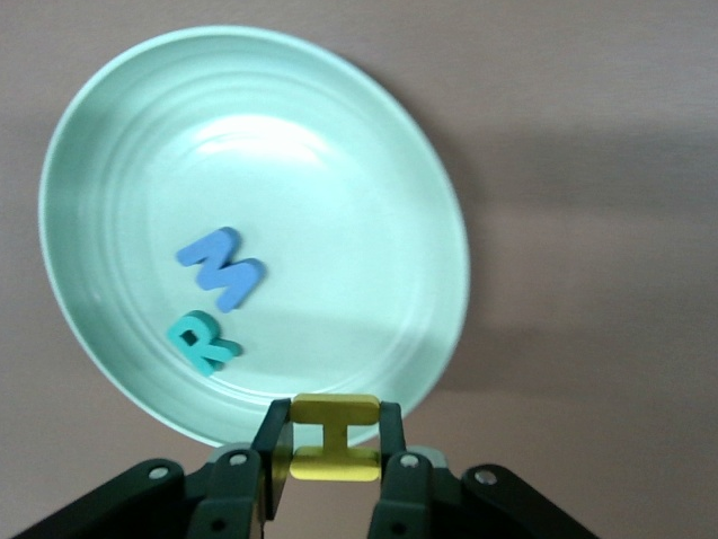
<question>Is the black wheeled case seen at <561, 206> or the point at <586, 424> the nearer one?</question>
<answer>no black wheeled case visible</answer>
